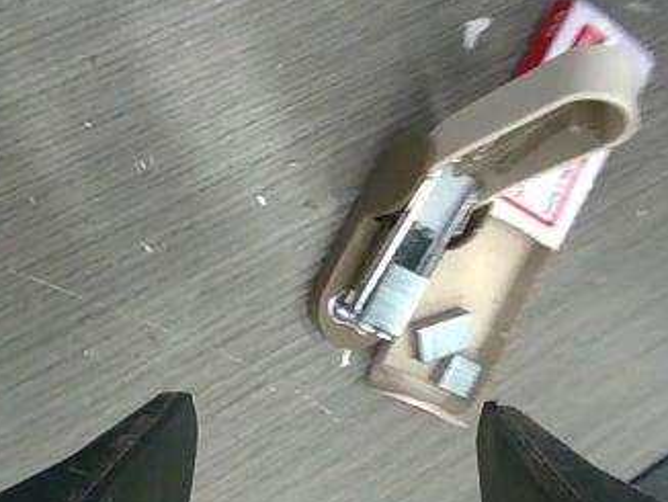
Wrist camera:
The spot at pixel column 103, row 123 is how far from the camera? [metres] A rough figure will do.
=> 0.21 m
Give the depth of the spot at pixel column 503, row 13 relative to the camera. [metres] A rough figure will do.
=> 0.25 m
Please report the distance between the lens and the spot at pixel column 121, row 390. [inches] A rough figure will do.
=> 9 in
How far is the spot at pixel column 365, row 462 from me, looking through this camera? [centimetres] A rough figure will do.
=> 26 cm
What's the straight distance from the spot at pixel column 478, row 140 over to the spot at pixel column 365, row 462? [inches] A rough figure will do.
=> 5 in
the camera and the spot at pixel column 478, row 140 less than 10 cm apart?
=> no
